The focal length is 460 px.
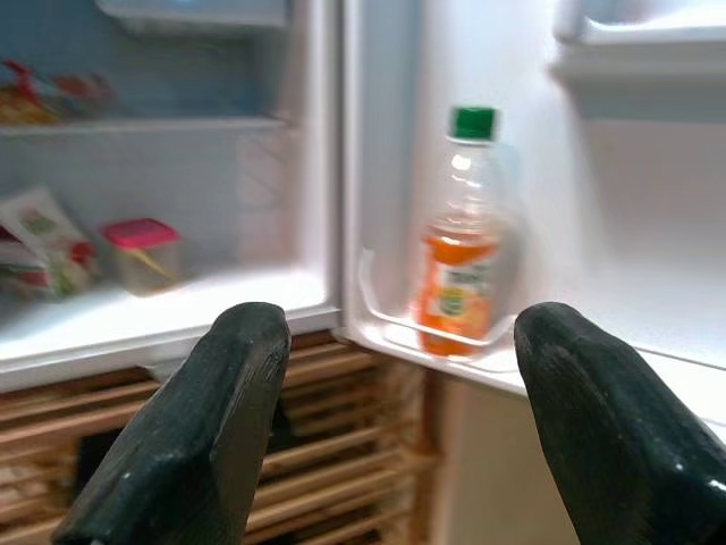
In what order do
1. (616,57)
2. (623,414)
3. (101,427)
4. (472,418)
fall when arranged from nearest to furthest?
1. (623,414)
2. (616,57)
3. (101,427)
4. (472,418)

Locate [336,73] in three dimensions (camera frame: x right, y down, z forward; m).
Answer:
(-0.028, -0.181, 0.423)

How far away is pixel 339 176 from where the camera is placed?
0.45m

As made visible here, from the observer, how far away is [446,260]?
0.32 m

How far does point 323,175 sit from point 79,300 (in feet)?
0.99

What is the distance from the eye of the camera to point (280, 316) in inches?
3.68

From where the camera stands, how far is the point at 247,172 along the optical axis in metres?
0.61

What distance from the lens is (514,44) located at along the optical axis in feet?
0.99

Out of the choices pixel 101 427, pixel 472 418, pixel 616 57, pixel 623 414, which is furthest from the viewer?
pixel 472 418

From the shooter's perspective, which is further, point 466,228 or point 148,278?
point 148,278

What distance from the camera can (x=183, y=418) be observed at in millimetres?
60

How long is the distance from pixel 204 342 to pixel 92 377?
17.34 inches

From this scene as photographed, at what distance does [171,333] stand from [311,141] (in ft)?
0.80

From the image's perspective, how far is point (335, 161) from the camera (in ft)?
1.47

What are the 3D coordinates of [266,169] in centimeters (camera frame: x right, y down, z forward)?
(-13.3, -13.5, 61.5)

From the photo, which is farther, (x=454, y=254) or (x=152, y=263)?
(x=152, y=263)

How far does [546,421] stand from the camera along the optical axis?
0.09 meters

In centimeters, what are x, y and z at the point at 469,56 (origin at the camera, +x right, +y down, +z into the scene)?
(7.2, -15.0, 32.3)

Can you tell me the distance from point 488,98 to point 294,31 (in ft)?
0.84

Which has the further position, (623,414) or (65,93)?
(65,93)

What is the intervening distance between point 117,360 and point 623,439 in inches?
18.56

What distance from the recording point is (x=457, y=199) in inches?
12.15

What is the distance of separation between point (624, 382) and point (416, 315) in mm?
303
